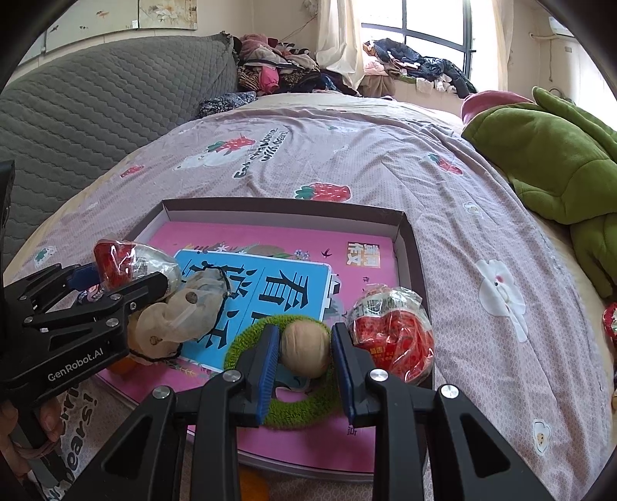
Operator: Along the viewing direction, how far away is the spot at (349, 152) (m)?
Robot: 0.401 m
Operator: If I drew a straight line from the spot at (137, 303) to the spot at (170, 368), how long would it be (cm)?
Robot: 5.7 cm
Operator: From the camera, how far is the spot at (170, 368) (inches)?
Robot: 5.7 in
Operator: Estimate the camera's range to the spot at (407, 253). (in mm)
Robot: 200 mm
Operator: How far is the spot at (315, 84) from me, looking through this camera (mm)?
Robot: 1381 mm
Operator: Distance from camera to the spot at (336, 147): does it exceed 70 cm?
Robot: no
